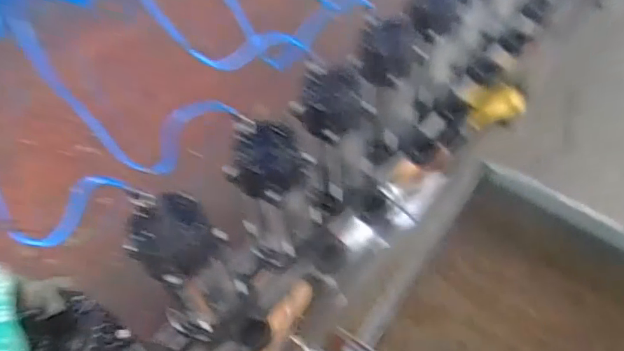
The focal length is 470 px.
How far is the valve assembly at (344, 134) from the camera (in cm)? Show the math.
Endpoints: (334, 64), (371, 224)
True span ~ 25.7 cm
Span in the image = sqrt((371 - 334)**2 + (224 - 64)**2) = 164 px
Depth = focal length * true span / span in the image = 470 * 25.7 / 164 = 73.7 cm
